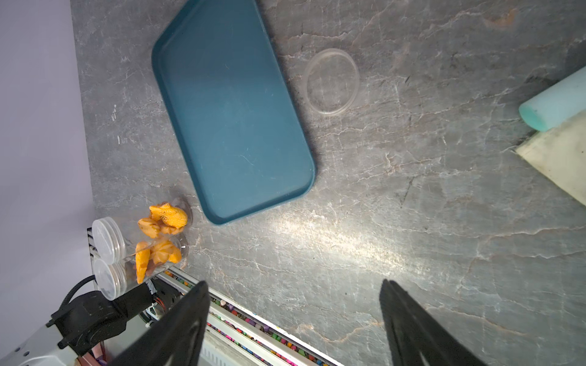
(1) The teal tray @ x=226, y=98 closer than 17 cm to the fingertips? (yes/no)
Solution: no
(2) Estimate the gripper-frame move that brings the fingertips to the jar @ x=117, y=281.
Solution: 26.8 cm to the left / 17.9 cm down / 14.6 cm forward
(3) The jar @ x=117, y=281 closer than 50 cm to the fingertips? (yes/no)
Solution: yes
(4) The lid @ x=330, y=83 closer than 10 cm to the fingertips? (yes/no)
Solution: no
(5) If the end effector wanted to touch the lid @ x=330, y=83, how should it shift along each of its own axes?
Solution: 4.0 cm to the right / 7.3 cm up / 19.8 cm forward
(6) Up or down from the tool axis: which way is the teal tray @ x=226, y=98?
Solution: up
